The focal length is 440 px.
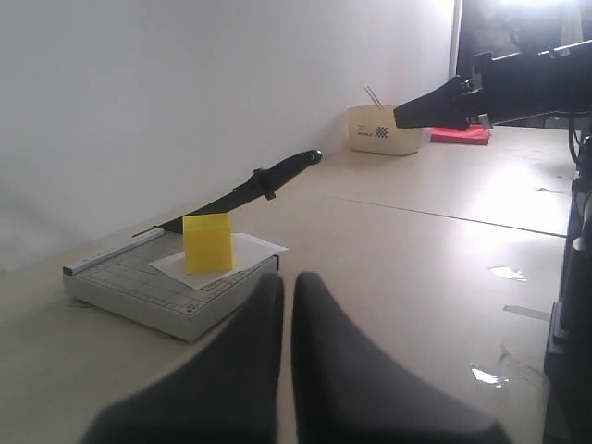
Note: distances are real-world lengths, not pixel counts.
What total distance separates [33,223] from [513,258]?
2.432 feet

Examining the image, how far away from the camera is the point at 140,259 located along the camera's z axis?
627mm

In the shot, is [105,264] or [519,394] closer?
[519,394]

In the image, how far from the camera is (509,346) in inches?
19.17

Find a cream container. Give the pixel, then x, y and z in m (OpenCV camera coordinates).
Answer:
[384,129], at (0.298, -0.227, 1.402)

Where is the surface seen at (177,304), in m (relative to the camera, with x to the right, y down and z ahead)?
(-0.129, 0.118, 0.514)

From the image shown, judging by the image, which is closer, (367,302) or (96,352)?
(96,352)

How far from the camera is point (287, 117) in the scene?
48.33 inches

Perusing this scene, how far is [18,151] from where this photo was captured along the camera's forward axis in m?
0.658

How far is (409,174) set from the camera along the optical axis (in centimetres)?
116.0

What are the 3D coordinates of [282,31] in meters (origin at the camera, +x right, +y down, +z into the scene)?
(-0.018, -0.433, 1.138)

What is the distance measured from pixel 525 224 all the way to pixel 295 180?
1.717ft

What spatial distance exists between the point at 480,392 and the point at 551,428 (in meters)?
0.062

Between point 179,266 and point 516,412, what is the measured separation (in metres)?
0.415

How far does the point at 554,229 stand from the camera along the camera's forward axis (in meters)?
0.794

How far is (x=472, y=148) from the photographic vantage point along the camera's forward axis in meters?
1.439

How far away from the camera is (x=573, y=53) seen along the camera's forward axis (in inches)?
15.40

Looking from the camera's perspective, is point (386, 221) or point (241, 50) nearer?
point (386, 221)
